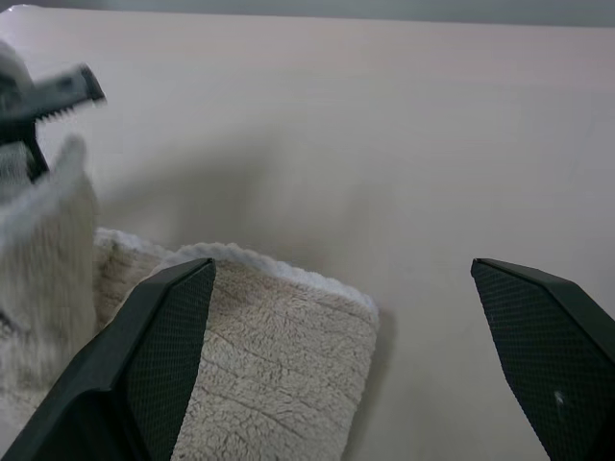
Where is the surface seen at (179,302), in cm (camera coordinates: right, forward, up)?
(-2.5, 7.7, -1.5)

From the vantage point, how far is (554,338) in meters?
0.070

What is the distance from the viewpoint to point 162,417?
0.219 feet

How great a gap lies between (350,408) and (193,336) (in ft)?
0.355

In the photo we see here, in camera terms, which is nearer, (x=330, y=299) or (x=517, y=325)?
(x=517, y=325)

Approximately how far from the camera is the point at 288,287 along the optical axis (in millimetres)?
211

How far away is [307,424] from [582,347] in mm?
125

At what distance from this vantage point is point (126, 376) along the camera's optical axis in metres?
0.057

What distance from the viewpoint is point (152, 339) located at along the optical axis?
64mm

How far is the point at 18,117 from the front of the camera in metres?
0.157

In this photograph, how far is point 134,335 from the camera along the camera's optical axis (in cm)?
6.2

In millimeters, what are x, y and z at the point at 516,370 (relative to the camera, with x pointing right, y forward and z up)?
(47, 82, -31)

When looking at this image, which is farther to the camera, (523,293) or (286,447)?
(286,447)

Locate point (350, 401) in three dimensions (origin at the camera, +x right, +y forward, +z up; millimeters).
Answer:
(21, 168, -76)

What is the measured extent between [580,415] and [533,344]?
0.58 inches

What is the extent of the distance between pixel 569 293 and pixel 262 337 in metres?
0.144

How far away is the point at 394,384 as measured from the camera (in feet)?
0.568

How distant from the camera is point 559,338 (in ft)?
0.224

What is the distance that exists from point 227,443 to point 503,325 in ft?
0.402

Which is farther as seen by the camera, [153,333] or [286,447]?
[286,447]
